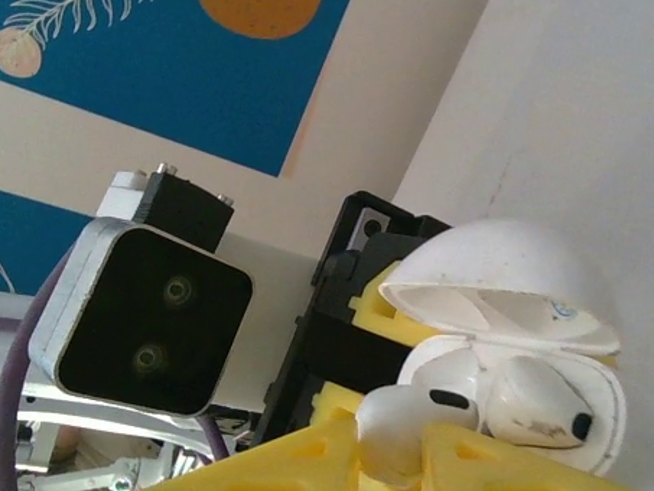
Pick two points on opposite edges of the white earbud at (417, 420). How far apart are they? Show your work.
Real size ~ 1.5 cm
Edges: (417, 386), (417, 481)
Size in the image = 481 - 386 = 95 px
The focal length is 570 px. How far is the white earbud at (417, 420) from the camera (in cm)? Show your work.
Distance = focal length * real size / size in the image = 570 * 1.5 / 95 = 9.0 cm
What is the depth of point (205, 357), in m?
0.148
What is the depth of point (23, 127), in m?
0.620
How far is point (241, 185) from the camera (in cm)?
70.6
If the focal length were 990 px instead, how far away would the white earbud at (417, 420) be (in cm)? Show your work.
Distance = focal length * real size / size in the image = 990 * 1.5 / 95 = 15.6 cm
